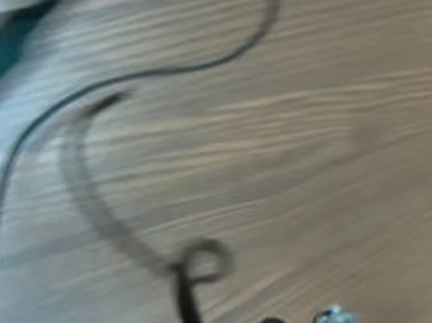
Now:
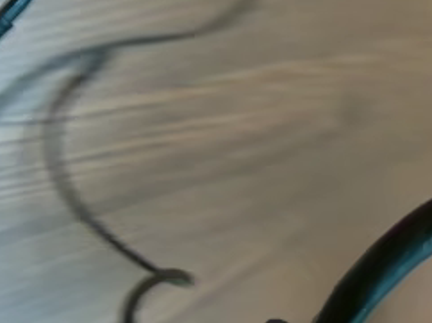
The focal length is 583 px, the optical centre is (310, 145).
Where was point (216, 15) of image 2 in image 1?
[232, 47]
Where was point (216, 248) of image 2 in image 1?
[236, 269]
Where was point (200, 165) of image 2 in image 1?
[219, 188]
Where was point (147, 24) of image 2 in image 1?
[167, 56]
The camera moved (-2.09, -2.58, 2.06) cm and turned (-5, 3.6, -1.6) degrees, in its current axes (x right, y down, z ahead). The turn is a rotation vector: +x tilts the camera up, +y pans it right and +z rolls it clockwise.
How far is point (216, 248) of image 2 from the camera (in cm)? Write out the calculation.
Match in image 1: (236, 269)
Lens distortion: small
Corrected for the turn = (236, 269) rotated by (5, -3.6, 1.6) degrees = (197, 215)
Parallax in y = 215 − 248 = -33 px
Pixels from centre = 215 − 145 = 70 px
Depth = (focal length × move down − pixels from centre × move ahead) ÷ parallax = (583 × (-2.58) − 70 × 2.06) ÷ (-33) = (-1504.14 − 144.2) ÷ (-33) = -1648.34 ÷ (-33) = 49.9 cm
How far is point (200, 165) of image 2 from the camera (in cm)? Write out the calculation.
Match in image 1: (219, 188)
Lens distortion: small
Corrected for the turn = (219, 188) rotated by (5, -3.6, 1.6) degrees = (181, 134)
Parallax in y = 134 − 165 = -31 px
Pixels from centre = 134 − 145 = -11 px
Depth = (focal length × move down − pixels from centre × move ahead) ÷ parallax = (583 × (-2.58) − (-11) × 2.06) ÷ (-31) = (-1504.14 − (-22.66)) ÷ (-31) = -1481.48 ÷ (-31) = 47.8 cm
